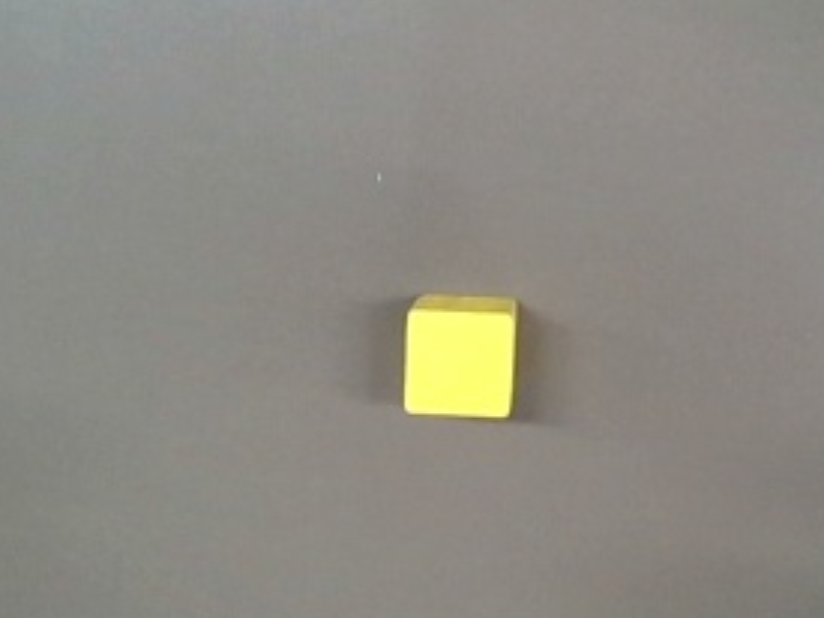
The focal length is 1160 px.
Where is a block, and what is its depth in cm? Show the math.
Pixel: (462, 358)
Edge pixels: (461, 295), (461, 418)
Apparent span = 418 − 295 = 123 px
True span ≈ 5.8 cm
Distance = focal length × true span / apparent span = 1160 × 5.8 / 123 = 54.7 cm
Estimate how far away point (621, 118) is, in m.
0.573
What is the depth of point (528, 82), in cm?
57.2
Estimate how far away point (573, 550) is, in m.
0.603
